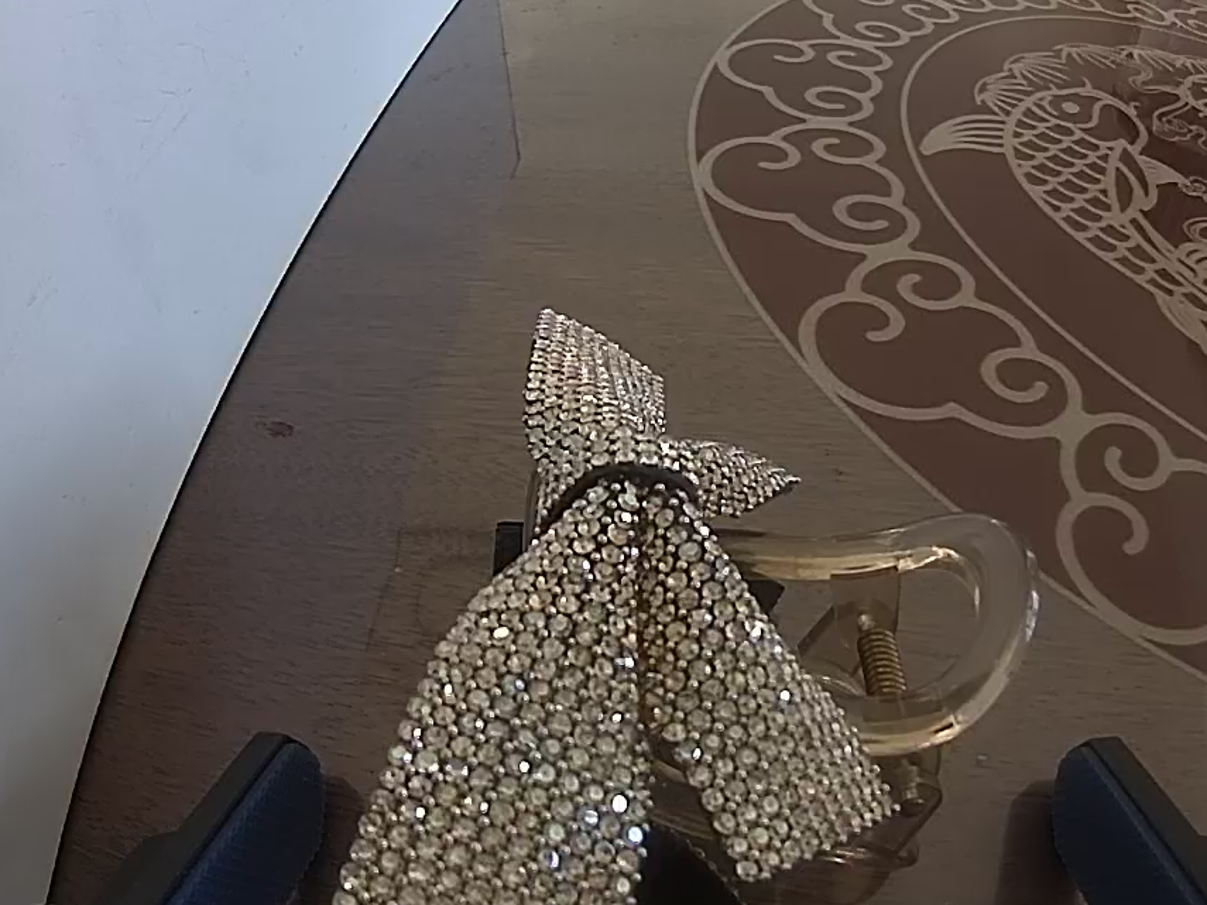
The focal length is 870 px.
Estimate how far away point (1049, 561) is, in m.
0.138
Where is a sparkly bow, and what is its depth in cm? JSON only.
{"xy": [504, 826], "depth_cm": 6.2}
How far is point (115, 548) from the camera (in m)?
0.125
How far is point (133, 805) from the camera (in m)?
0.113
